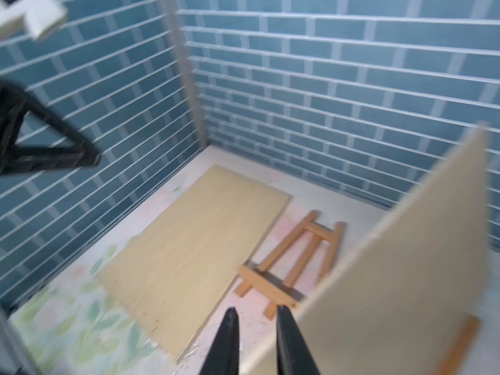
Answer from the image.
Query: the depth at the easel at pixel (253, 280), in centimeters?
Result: 56 centimeters
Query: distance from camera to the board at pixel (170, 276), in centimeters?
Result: 60 centimeters
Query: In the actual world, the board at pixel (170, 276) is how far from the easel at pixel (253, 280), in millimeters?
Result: 205 millimeters
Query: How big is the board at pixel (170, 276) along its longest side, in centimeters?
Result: 46 centimeters
